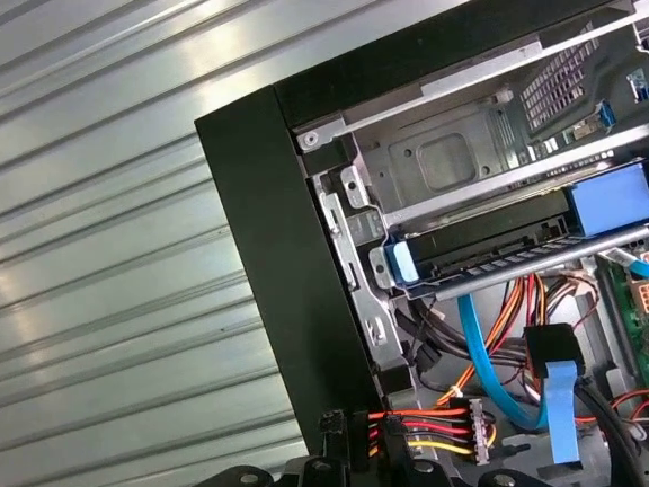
Question: distance from camera to the disk at (489, 251)?
(a) 1.9 cm (b) 8.5 cm (c) 18.1 cm (d) 4.0 cm
Answer: c

Question: What is the depth value of point (634, 151)?
(a) 10.5 cm (b) 28.7 cm (c) 17.3 cm (d) 6.3 cm
Answer: c

Question: Looking at this photo, is point (575, 458) or point (149, 125) farther from where the picture was taken?
(a) point (575, 458) (b) point (149, 125)
Answer: b

Question: For point (8, 68) and point (553, 303), which is farther from the camera?
(a) point (8, 68) (b) point (553, 303)
Answer: a

